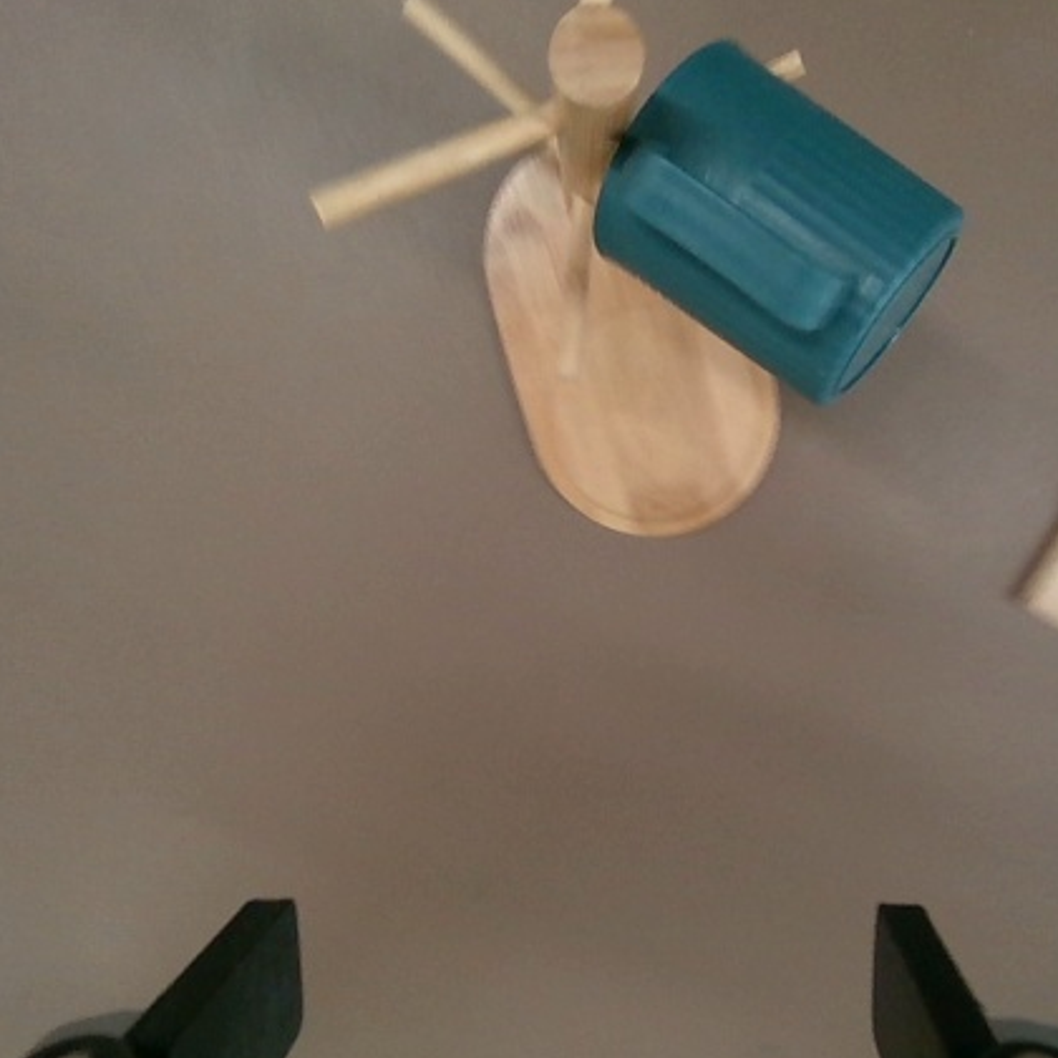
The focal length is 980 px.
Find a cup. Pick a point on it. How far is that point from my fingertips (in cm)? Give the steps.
Where the fingertips would meet: at (586, 961), depth ≈ 16.4 cm
Cup: at (779, 217), depth ≈ 26.9 cm
Ahead = object depth - fingertip depth = 26.9 - 16.4 = 10.5 cm
Right of the fingertips ≈ 4.7 cm
Down from the fingertips ≈ -16.6 cm
Total distance = √(ahead² + right² + down²) = √(10.5² + 4.7² + (-16.6)²) = 20.2 cm
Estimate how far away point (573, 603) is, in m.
0.579
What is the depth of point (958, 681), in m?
0.611
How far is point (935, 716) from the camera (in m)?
0.616
